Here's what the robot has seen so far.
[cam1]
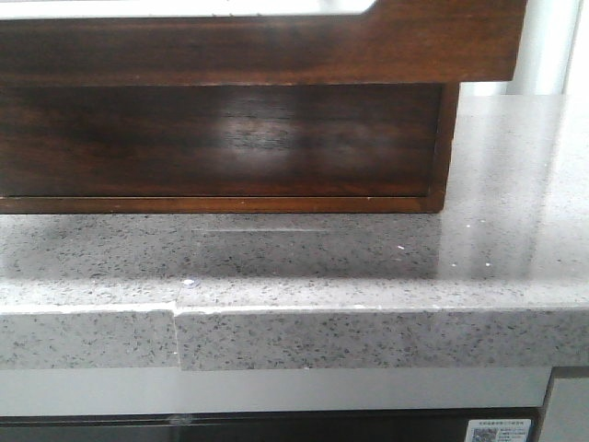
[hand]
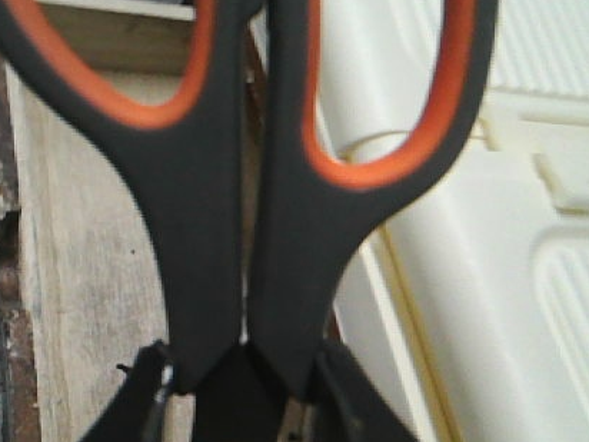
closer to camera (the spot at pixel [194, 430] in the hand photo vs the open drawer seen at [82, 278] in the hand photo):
spot at pixel [194, 430] in the hand photo
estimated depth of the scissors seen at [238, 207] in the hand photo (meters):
0.09
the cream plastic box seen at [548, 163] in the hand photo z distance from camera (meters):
0.27
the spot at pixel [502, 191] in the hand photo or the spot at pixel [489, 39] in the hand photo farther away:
spot at pixel [502, 191] in the hand photo
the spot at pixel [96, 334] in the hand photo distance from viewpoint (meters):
0.32
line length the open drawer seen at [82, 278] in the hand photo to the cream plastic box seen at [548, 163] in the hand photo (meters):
0.21
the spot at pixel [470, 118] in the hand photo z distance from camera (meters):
0.10
